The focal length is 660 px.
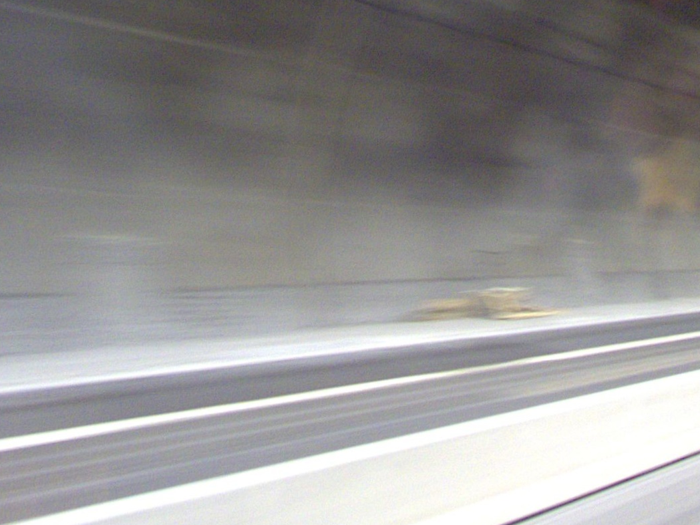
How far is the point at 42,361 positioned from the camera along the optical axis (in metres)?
8.37

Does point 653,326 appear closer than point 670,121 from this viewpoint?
Yes

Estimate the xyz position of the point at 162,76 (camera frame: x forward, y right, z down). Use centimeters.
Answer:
(946, -250, -244)

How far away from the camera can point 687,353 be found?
855cm

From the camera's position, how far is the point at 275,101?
10.4 m

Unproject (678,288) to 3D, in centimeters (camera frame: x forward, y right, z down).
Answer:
(1665, 875, 71)

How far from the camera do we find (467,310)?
12.1 m

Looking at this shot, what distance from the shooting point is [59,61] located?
8851 mm

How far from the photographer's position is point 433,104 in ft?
38.4

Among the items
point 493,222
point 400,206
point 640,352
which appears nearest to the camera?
point 640,352

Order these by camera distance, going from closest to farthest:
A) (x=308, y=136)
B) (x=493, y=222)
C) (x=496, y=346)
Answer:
(x=496, y=346) < (x=308, y=136) < (x=493, y=222)

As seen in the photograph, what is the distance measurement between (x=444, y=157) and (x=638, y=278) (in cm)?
690

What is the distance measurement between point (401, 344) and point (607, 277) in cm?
758

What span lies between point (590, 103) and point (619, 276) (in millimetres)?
4348

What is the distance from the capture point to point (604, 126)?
14.2 metres

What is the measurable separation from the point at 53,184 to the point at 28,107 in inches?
38.0

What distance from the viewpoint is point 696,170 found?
662 inches

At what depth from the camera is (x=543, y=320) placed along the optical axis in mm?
11962

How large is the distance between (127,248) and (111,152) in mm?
1283

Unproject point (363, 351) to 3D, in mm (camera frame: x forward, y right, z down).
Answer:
(9298, 220, 1183)

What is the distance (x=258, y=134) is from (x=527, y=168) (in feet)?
19.6

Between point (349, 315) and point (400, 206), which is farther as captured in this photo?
point (400, 206)
